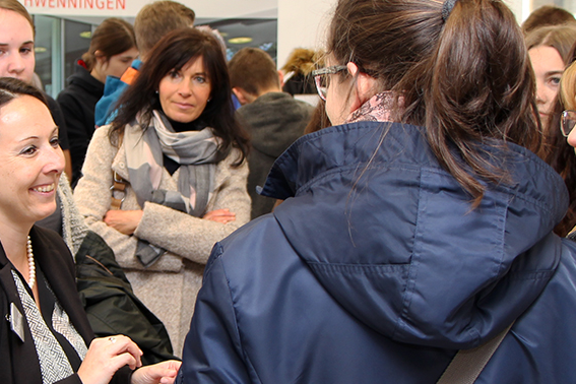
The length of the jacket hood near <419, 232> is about 0.3 metres.
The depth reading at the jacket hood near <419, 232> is 1.3 metres.
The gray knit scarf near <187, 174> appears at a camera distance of 2.9 metres.
